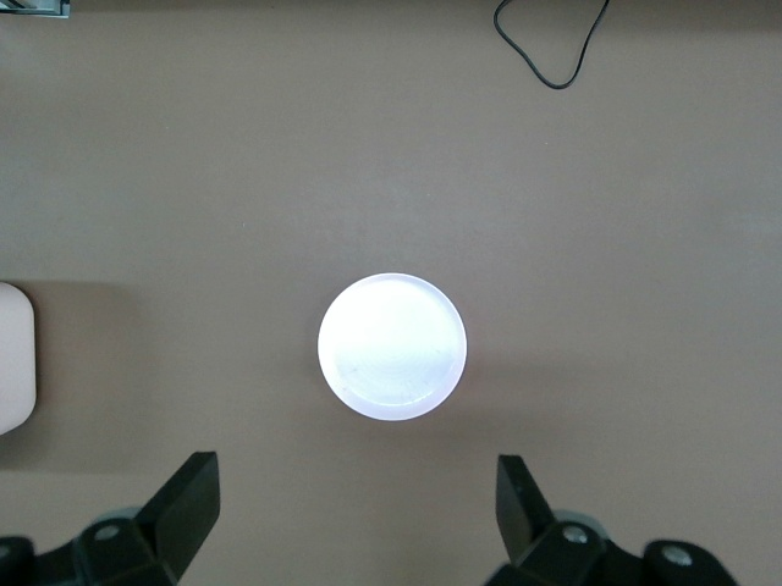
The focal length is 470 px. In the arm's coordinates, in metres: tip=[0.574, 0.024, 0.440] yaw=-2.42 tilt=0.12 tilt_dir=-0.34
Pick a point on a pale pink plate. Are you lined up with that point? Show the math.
Pale pink plate: pixel (392, 347)
Spot straight below the gripper: (402, 338)
Offset right in the picture ~ -0.013 m
Offset up in the picture ~ -0.011 m
Picture right, in the arm's axes = (cos(yaw), sin(yaw)) = (cos(-2.42), sin(-2.42)) = (-0.751, -0.661)
Picture up, in the arm's axes = (-sin(yaw), cos(yaw)) = (0.661, -0.751)
Move = offset right * picture right + offset up * picture up = -0.013 * (-0.751, -0.661) + (-0.011) * (0.661, -0.751) = (0.002, 0.017) m
Target = tip + move = (0.574, 0.024) + (0.002, 0.017) = (0.576, 0.041) m
Length of the move = sqrt(0.002**2 + 0.017**2) = 0.017 m
Lined up (within 0.02 m)? 0.017 < 0.02, so yes
